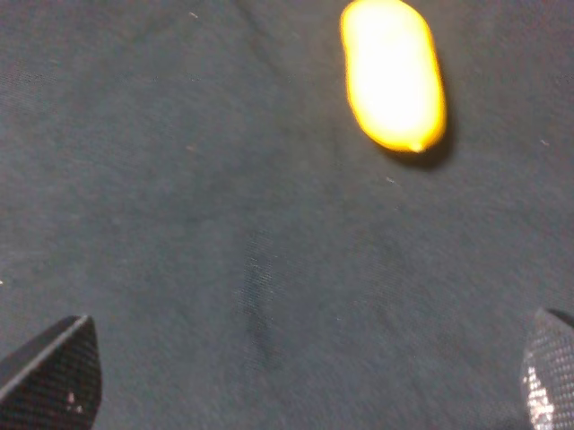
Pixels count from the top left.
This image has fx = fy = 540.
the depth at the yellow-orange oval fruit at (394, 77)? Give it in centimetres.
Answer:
35.2 centimetres.
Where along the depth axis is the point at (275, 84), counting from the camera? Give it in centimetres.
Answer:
40.8 centimetres.
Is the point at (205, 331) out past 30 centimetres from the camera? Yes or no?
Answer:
Yes.
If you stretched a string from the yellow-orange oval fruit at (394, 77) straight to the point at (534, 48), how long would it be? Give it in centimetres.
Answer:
12.9 centimetres.
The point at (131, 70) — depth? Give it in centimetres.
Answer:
41.8 centimetres.
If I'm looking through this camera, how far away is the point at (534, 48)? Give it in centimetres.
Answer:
40.4 centimetres.
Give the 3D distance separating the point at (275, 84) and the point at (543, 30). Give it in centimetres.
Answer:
20.3 centimetres.
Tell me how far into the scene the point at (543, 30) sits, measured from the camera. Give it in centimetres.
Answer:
40.8 centimetres.
